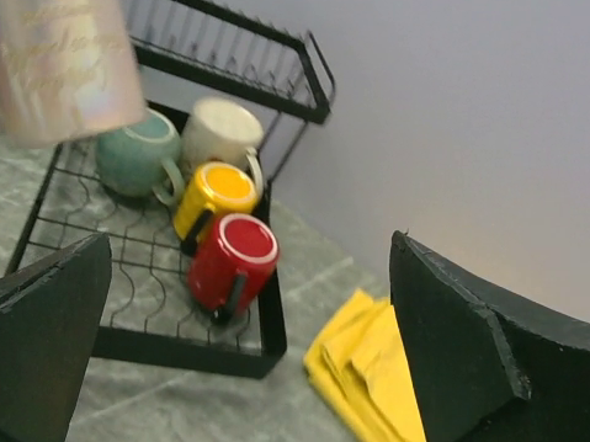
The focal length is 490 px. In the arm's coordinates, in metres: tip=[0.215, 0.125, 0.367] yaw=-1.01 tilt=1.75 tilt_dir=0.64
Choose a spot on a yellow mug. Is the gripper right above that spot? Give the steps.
Yellow mug: pixel (221, 188)
Going straight down, the gripper lands: below the picture
Error right in the picture ≈ 0.054 m
Error up in the picture ≈ 0.350 m
Picture right, in the arm's axes = (cos(yaw), sin(yaw)) = (cos(-1.01), sin(-1.01)) = (0.532, -0.847)
Picture up, in the arm's axes = (-sin(yaw), cos(yaw)) = (0.847, 0.532)
Move = error right × picture right + error up × picture up = 0.054 × (0.532, -0.847) + 0.350 × (0.847, 0.532) = (0.325, 0.140) m
New position = tip + move = (0.215, 0.125) + (0.325, 0.140) = (0.540, 0.265) m
Length of the move = √(0.325² + 0.140²) = 0.354 m
Lined up (within 0.02 m)? 0.354 ≥ 0.02, so no
